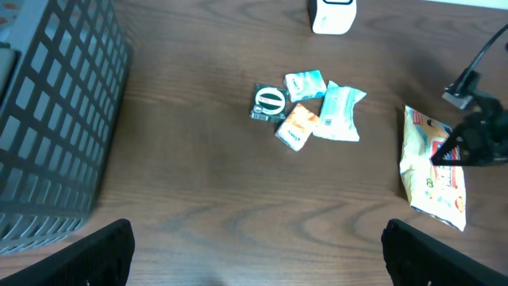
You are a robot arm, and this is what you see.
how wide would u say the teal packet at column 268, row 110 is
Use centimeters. About 5.7 cm, judging by the image.
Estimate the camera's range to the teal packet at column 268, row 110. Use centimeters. The camera is 47.4 cm from the teal packet at column 268, row 110.
